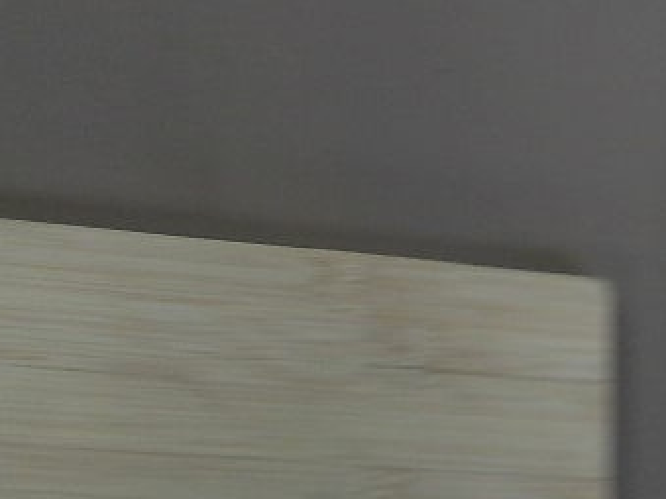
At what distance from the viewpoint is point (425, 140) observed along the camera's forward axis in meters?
0.306

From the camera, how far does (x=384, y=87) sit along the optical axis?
306mm

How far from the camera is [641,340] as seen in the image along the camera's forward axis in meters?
0.306

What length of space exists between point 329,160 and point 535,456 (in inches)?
4.64

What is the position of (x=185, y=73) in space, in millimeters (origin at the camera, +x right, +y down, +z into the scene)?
(-48, -58, 303)

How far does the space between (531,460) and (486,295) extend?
55 mm

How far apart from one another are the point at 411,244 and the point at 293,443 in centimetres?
7.4

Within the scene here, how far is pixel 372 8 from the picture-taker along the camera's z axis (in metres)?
0.306

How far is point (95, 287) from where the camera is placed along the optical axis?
0.941ft

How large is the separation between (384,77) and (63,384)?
138 millimetres

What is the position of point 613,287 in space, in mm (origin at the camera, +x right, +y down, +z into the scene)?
(96, 13, 306)

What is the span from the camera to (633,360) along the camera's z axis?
30.6 cm

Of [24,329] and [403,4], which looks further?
[403,4]

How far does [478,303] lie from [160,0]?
14.3 centimetres

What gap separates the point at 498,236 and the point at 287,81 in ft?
0.288

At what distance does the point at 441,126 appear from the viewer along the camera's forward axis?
1.005 feet

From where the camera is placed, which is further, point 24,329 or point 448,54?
point 448,54

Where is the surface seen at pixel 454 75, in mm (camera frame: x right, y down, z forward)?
(41, -59, 307)

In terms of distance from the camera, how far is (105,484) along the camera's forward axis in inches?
11.29

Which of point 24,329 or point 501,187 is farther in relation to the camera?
point 501,187

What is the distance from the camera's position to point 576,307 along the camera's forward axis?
296 millimetres
